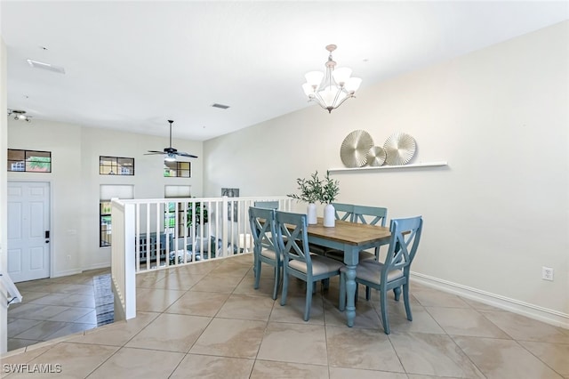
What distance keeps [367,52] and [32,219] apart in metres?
7.79

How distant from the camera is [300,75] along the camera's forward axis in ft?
11.6

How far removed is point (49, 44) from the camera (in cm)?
280

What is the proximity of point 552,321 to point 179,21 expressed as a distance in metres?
4.44

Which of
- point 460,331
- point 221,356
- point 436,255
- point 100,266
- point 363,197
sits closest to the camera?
point 221,356

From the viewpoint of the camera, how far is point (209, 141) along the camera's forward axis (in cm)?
846

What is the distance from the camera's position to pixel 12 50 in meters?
2.92

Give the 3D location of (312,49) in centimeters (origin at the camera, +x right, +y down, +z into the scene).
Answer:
(31, -154, 286)

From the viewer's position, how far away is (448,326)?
2314 millimetres

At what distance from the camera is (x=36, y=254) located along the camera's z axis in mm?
6086

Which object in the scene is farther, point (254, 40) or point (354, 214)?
point (354, 214)

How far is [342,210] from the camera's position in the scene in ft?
11.8

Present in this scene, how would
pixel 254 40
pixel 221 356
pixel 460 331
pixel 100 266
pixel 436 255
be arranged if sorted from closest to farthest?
1. pixel 221 356
2. pixel 460 331
3. pixel 254 40
4. pixel 436 255
5. pixel 100 266

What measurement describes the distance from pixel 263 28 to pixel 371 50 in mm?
1228

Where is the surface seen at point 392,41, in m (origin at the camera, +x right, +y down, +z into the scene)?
(1.13, -1.55, 2.71)

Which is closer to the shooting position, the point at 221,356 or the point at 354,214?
the point at 221,356

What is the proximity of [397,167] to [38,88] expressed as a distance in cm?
562

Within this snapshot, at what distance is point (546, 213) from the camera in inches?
97.0

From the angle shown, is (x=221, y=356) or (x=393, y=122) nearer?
(x=221, y=356)

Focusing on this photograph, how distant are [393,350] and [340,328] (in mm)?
444

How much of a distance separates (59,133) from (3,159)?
4.58m

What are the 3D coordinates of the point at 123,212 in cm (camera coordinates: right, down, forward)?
(-153, 22, 247)

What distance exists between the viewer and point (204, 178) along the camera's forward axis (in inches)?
347
